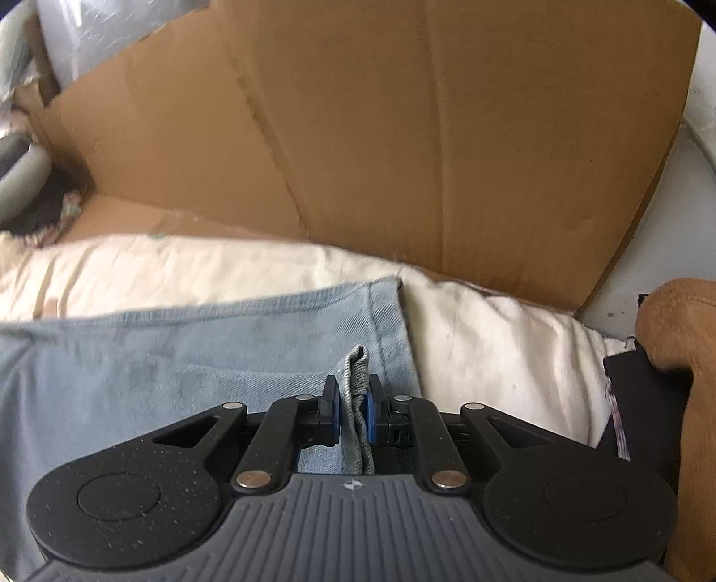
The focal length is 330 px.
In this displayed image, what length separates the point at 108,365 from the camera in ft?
0.68

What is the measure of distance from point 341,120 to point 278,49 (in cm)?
5.7

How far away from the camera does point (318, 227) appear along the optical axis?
0.855 feet

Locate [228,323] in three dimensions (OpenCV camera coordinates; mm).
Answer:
(-83, 15, 215)

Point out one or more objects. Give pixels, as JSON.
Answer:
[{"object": "denim", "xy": [355, 376]}]

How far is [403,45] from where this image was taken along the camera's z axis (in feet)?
0.38

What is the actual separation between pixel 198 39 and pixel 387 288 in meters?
0.23

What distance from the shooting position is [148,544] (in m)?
0.03

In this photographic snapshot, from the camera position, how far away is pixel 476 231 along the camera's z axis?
189 millimetres

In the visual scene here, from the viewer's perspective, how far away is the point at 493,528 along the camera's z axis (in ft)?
0.13

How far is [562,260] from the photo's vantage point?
0.558 ft

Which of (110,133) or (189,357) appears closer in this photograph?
(189,357)

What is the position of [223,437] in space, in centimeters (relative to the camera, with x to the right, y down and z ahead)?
(-3.0, 3.2, 7.0)

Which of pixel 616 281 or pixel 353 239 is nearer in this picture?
pixel 616 281

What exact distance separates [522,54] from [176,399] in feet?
0.85

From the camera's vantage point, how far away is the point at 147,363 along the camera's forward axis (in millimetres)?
204

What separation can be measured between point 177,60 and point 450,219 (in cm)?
24.7

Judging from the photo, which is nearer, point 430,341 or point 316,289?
point 430,341
